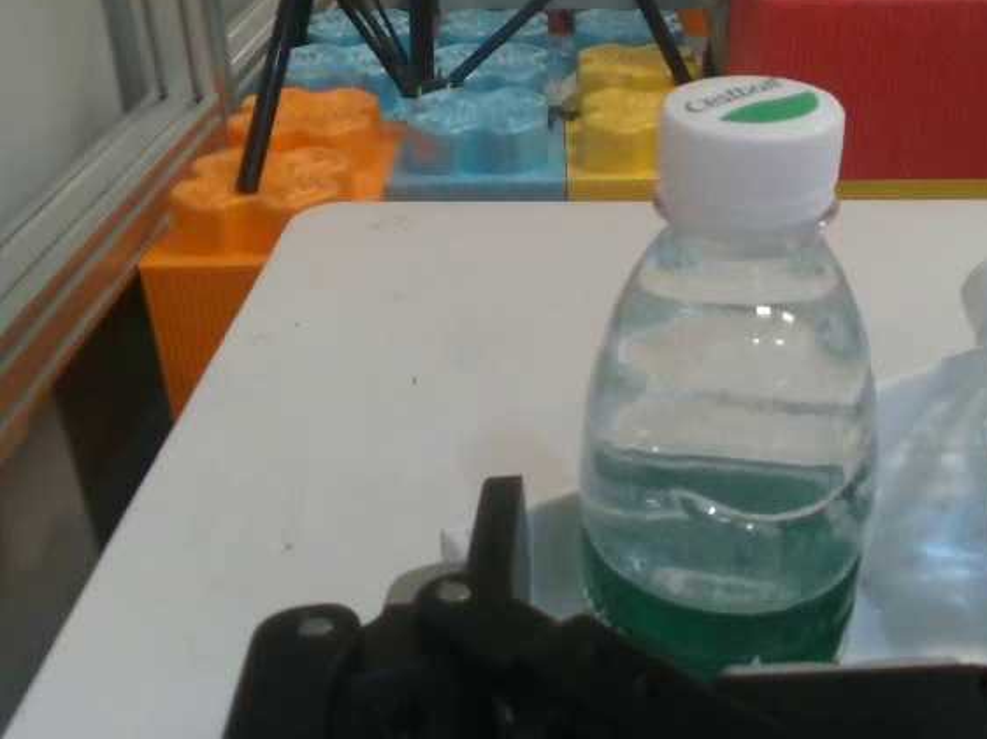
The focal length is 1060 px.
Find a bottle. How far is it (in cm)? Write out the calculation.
Pixel: (727, 462)
Edge pixels: (592, 377), (870, 377)
Size in pixels = 870 - 592 = 278 px
Actual size ≈ 5.3 cm
Distance from the camera = focal length × actual size / size in pixels = 1060 × 5.3 / 278 = 20.2 cm
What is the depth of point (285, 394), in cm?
43.2
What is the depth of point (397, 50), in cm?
89.0
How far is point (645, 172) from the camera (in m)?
0.880
